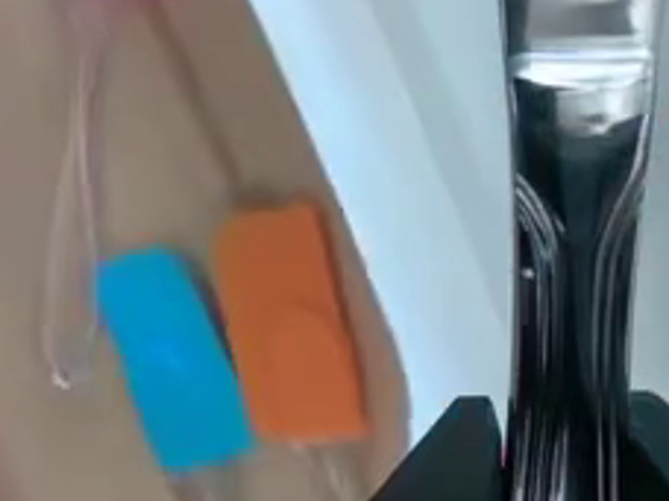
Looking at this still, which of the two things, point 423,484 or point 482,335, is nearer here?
point 423,484

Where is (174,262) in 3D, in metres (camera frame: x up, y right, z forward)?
(-0.003, -0.040, 0.256)

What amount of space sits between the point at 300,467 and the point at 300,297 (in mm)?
48

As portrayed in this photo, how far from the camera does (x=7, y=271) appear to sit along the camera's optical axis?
28.5 centimetres

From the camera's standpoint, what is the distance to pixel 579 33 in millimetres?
89

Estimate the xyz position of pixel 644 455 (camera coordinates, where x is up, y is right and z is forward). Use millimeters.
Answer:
(-19, 29, 85)

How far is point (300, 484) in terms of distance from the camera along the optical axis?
10.21 inches

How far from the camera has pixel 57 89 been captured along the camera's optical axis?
26.6cm

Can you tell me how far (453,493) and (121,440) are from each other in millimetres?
216

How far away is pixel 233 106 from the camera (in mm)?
246

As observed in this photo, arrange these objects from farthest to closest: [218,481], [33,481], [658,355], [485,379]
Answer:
[33,481] → [218,481] → [485,379] → [658,355]

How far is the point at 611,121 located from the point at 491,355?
14.6 cm

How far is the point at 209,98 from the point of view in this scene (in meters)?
0.249

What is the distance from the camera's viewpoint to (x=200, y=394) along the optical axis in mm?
259

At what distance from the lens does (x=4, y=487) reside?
11.85 inches

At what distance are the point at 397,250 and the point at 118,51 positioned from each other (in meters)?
0.089

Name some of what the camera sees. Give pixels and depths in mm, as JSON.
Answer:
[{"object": "metal spoon", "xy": [570, 145], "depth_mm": 90}]

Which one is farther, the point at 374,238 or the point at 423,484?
the point at 374,238
